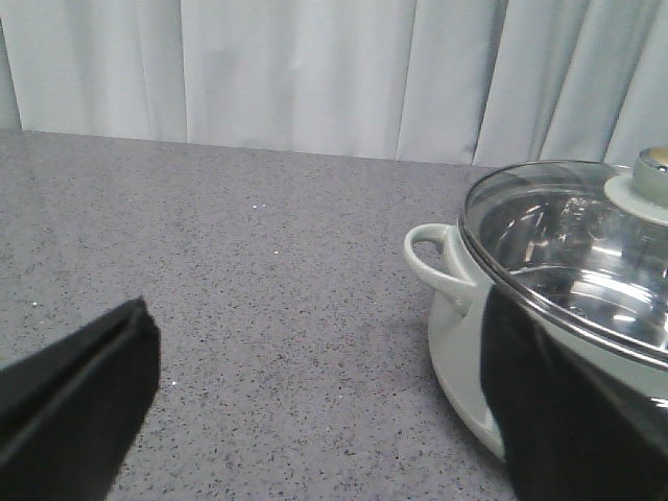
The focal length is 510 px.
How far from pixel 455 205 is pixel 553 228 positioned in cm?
24.7

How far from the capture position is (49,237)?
1.785ft

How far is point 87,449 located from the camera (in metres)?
0.078

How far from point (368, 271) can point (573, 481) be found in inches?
17.60

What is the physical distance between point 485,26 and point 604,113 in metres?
0.223

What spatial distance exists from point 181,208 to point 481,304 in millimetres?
419

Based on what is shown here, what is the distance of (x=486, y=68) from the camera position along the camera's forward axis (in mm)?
718

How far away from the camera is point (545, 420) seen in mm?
85

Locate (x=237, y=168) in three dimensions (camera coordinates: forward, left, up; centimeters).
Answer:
(72.1, 13.7, 8.3)

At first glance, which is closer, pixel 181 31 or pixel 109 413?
pixel 109 413

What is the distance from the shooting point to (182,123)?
0.772 meters

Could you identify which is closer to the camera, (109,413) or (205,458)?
(109,413)

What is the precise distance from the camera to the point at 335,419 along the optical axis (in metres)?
0.365

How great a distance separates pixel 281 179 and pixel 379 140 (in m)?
0.175

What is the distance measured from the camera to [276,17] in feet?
2.286

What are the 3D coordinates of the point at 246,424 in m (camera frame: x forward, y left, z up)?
(0.357, 0.061, -0.137)

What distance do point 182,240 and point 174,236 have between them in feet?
0.043

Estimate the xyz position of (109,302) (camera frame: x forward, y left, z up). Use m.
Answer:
(0.460, 0.202, -0.067)

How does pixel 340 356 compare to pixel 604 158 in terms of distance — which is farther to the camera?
pixel 604 158

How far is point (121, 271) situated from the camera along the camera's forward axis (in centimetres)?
50.0

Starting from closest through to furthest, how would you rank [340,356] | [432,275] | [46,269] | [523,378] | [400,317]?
[523,378] < [432,275] < [340,356] < [400,317] < [46,269]

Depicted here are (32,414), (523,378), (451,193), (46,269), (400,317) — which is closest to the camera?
(32,414)

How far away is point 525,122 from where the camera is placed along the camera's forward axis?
75.1 cm
